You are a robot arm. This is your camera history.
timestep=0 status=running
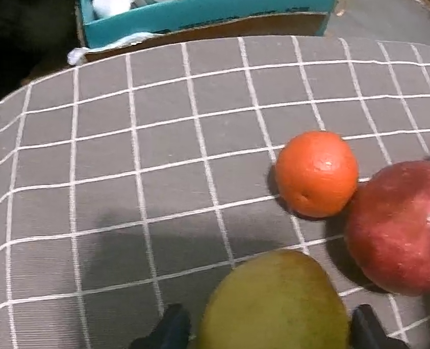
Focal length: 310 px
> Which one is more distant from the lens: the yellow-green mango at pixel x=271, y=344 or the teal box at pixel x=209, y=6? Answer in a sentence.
The teal box is more distant.
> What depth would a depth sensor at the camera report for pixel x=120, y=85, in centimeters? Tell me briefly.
Around 20.9 centimetres.
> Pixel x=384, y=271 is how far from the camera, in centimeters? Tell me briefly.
Close to 11.6 centimetres.
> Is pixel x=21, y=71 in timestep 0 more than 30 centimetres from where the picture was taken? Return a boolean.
true
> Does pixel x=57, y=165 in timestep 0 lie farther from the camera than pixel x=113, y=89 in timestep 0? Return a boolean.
false
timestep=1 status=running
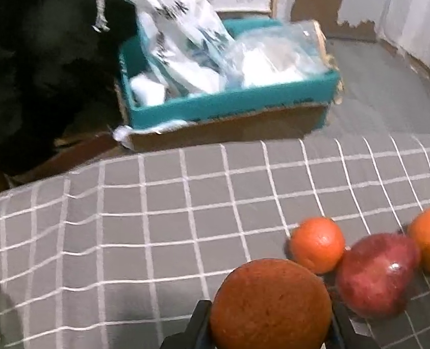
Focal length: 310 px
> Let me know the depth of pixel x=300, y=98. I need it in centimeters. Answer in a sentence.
Its depth is about 49.8 centimetres.
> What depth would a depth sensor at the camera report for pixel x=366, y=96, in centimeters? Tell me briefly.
115.0 centimetres from the camera.
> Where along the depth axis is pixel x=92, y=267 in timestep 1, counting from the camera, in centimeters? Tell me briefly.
Around 22.8 centimetres.
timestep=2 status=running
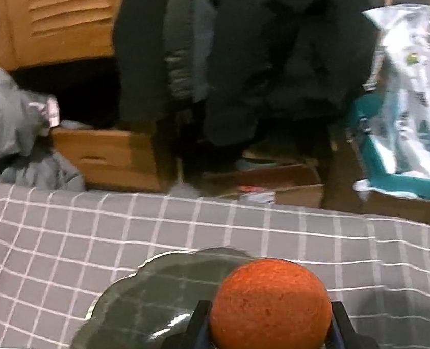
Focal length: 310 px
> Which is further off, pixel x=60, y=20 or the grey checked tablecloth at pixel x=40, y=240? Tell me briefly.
Looks like pixel x=60, y=20.
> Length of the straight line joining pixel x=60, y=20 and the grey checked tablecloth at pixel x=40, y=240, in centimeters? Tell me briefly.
Around 51.9 centimetres, point to point.
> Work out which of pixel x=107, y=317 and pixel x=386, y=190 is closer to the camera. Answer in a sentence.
Pretty sure it's pixel x=107, y=317.
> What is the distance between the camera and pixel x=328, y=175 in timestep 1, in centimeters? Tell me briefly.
About 30.6 centimetres.
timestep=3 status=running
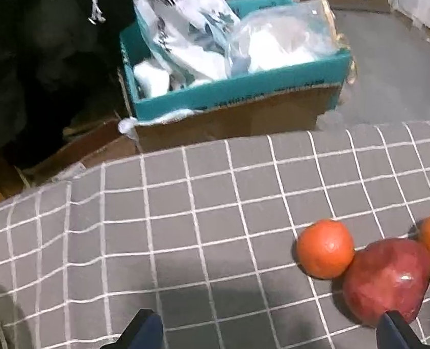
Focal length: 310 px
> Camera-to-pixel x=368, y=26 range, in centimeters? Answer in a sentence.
Its depth is about 133.0 centimetres.
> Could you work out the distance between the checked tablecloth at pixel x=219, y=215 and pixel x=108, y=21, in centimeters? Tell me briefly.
About 41.7 centimetres, straight-line.
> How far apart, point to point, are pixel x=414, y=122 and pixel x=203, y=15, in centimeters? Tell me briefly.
Best guess: 34.9 centimetres.
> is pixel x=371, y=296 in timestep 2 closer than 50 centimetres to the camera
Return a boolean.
true
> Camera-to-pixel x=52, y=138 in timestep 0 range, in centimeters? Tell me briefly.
Depth: 18.8 centimetres.
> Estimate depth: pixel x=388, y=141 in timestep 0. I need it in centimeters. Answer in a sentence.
It's about 20.1 centimetres away.
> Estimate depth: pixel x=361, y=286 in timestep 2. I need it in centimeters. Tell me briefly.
Roughly 27.5 centimetres.
